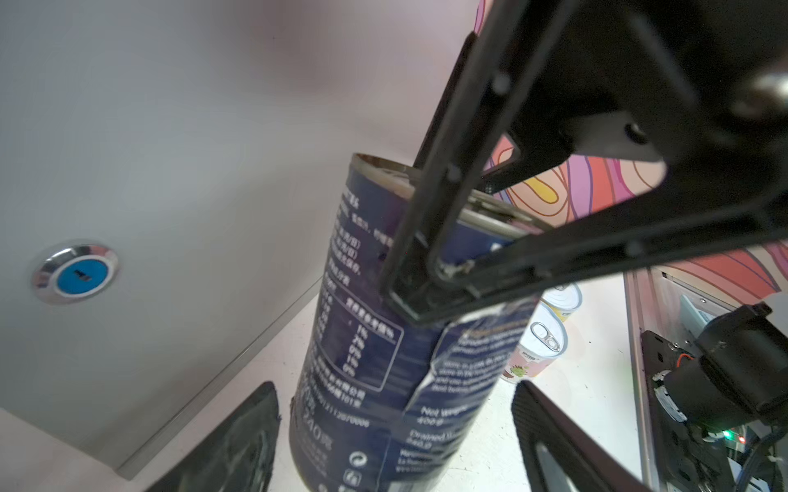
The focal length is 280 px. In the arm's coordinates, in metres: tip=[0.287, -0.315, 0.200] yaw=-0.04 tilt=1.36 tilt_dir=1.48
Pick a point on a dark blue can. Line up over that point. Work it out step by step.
Dark blue can: pixel (349, 362)
Going straight down, the gripper lands at: (394, 400)
Gap right in the picture ≈ -0.017 m
Gap up in the picture ≈ 0.001 m
Picture right, in the arm's axes = (cos(yaw), sin(yaw)) = (cos(-0.04), sin(-0.04)) = (0.999, -0.040)
Picture up, in the arm's axes = (-sin(yaw), cos(yaw)) = (0.040, 0.999)
Move = gap right × picture right + gap up × picture up = -0.017 × (0.999, -0.040) + 0.001 × (0.040, 0.999) = (-0.017, 0.002) m
Goal = tip + move = (0.287, -0.315) + (-0.017, 0.002) = (0.270, -0.313) m
Distance to move = √((-0.017)² + 0.002²) = 0.017 m
Lined up already (within 0.02 m)? 0.017 < 0.02, so yes
